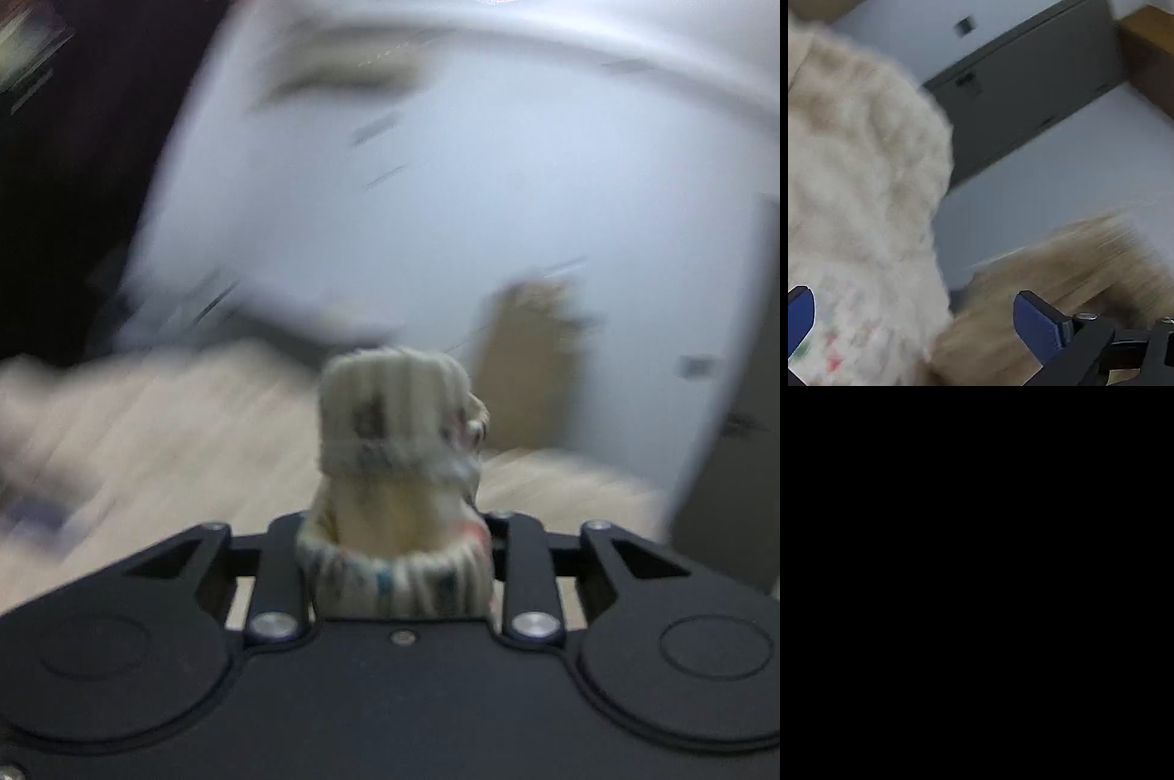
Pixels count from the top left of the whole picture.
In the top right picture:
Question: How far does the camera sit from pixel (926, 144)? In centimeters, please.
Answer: 78.7

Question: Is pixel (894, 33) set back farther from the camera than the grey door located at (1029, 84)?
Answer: no

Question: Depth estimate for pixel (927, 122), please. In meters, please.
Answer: 0.789

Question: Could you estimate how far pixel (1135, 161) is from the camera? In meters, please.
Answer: 2.237

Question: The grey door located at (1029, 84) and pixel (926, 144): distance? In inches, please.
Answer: 68.2

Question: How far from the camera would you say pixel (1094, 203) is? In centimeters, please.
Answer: 219.9

